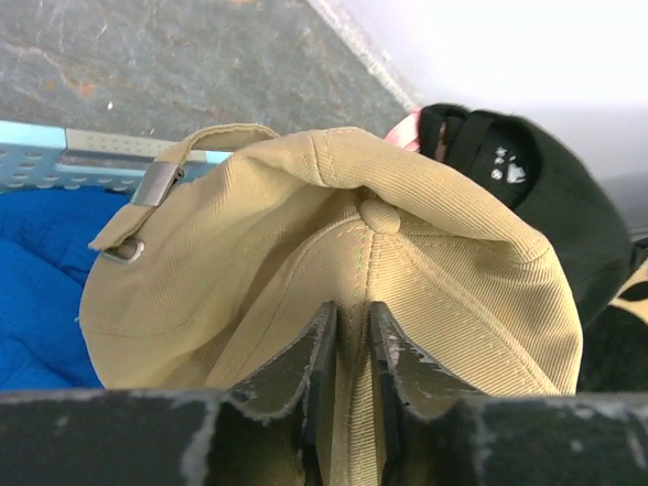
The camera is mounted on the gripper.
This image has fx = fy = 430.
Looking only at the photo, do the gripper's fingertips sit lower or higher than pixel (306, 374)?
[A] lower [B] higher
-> [B] higher
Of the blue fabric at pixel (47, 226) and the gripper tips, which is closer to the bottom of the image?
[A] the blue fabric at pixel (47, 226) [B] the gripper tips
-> [B] the gripper tips
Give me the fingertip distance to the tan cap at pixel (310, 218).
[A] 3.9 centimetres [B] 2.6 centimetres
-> [A] 3.9 centimetres
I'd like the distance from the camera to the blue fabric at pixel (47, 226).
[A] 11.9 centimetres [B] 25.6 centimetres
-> [B] 25.6 centimetres
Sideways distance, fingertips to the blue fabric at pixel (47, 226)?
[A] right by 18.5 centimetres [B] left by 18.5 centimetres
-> [B] left by 18.5 centimetres
